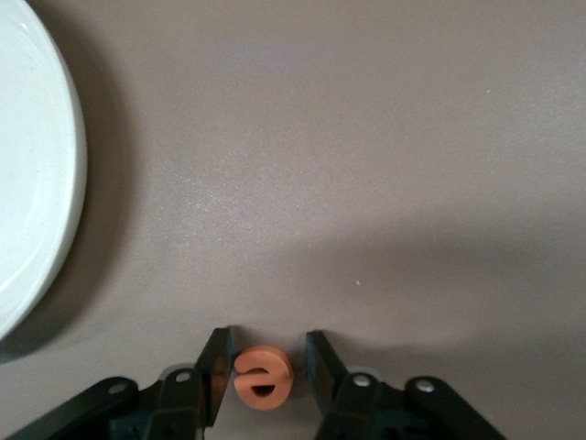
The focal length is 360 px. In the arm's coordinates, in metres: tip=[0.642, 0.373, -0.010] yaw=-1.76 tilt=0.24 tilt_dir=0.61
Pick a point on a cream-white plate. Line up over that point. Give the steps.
Cream-white plate: at (41, 121)
Going straight down, the gripper lands at: (271, 350)
Gap right in the picture: about -0.110 m
Gap up in the picture: about 0.109 m
Picture right, in the arm's axes = (cos(yaw), sin(yaw)) = (cos(-1.76), sin(-1.76)) = (-0.188, -0.982)
Picture up, in the arm's axes = (-sin(yaw), cos(yaw)) = (0.982, -0.188)
Move = gap right * picture right + gap up * picture up = -0.110 * (-0.188, -0.982) + 0.109 * (0.982, -0.188) = (0.128, 0.088) m
Target = tip + move = (0.642, 0.373) + (0.128, 0.088) = (0.770, 0.461) m
Length of the move = sqrt(0.128^2 + 0.088^2) = 0.155 m
Lined up to begin with (within 0.02 m)? 0.155 >= 0.02, so no
